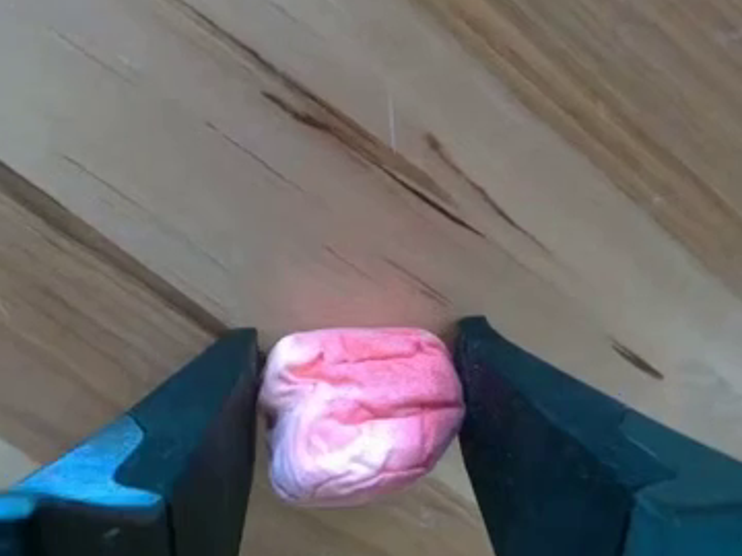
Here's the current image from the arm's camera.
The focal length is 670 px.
Query: How wide is the pink ball where the fingers would close on it? [cm] A rough figure will do. Number only.
Result: 3
Query: From this vantage point, how far off is the pink ball? [cm] A rough figure will do. Number only.
Result: 9
